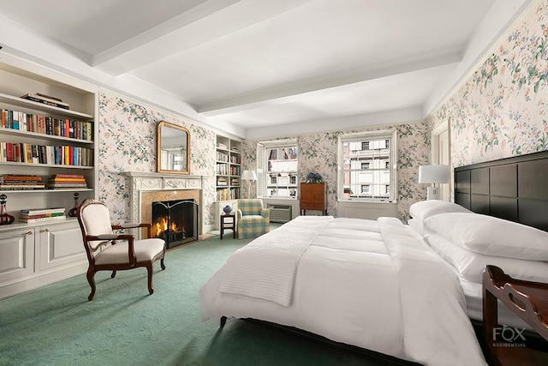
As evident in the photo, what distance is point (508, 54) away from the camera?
5.99ft

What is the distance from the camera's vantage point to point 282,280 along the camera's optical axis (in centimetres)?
142

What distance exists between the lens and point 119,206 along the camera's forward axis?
10.5ft

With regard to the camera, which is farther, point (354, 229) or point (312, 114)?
point (312, 114)

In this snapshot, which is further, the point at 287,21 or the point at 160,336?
the point at 287,21

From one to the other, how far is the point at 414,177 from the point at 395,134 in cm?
102

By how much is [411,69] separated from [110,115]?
163 inches

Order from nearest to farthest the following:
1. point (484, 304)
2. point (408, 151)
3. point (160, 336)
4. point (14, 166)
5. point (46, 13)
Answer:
point (484, 304) < point (160, 336) < point (46, 13) < point (14, 166) < point (408, 151)

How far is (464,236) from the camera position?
1332 millimetres

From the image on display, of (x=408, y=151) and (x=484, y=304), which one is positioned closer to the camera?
(x=484, y=304)

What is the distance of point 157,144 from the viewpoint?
376 centimetres

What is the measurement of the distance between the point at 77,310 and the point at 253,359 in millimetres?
1710

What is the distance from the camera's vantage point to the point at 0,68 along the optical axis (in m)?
2.23

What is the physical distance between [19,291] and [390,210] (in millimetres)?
5840

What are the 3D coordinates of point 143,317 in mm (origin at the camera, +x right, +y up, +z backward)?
(-1106, -1139, -1803)

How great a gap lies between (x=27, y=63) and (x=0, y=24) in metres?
0.35

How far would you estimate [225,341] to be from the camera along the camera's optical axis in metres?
1.53

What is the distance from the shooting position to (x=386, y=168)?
16.6 feet

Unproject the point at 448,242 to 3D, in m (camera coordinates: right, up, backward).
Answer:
(1.31, -0.44, -1.60)

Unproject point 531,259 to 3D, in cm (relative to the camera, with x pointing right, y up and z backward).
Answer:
(140, -42, -116)

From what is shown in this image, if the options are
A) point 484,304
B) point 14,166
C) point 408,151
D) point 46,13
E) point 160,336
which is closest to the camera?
point 484,304

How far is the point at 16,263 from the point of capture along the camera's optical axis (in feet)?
7.21

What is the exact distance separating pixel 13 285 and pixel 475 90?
532 centimetres
